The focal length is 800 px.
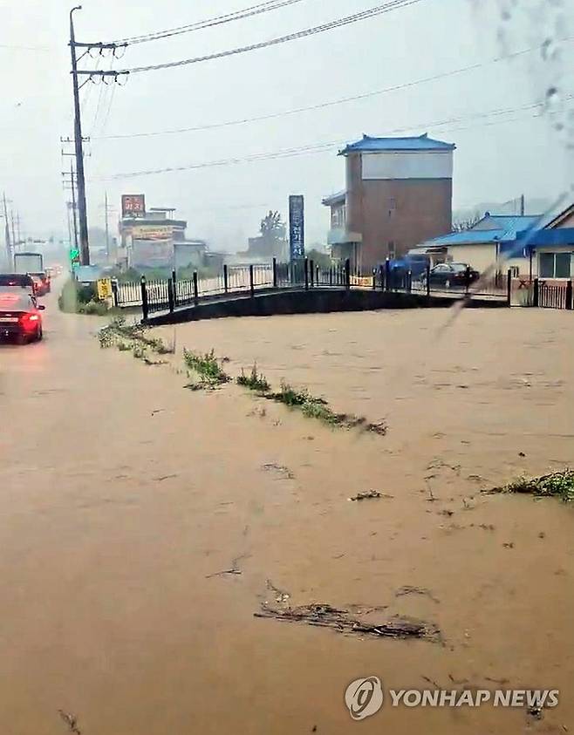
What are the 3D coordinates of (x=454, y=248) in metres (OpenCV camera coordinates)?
(6.92, -4.91, 33.03)

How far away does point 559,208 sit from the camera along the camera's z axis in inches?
175

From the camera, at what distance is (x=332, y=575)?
204 inches

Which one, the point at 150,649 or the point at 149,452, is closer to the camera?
the point at 150,649

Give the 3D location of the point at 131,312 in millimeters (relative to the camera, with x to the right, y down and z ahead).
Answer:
(-5675, -2003, 29078)

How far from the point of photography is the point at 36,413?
1115 cm

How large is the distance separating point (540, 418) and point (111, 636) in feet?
24.5

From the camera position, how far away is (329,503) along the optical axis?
22.1 ft

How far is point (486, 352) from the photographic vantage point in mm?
17828

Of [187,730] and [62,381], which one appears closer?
[187,730]

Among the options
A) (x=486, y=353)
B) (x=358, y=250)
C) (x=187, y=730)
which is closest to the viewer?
(x=187, y=730)

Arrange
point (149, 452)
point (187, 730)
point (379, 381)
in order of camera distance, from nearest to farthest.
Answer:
1. point (187, 730)
2. point (149, 452)
3. point (379, 381)

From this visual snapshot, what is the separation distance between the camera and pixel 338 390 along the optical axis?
13031 mm

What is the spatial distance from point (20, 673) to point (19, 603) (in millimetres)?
866

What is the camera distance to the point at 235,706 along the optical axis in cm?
374

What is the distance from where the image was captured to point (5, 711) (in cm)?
377

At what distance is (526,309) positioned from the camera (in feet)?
91.6

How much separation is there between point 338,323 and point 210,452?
18850 mm

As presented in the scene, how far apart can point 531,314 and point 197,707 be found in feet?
80.5

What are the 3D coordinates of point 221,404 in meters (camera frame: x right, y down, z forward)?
(-0.94, 0.52, 11.40)

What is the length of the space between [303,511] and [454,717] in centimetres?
304

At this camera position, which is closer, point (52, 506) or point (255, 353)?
point (52, 506)

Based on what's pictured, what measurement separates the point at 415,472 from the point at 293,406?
11.6ft
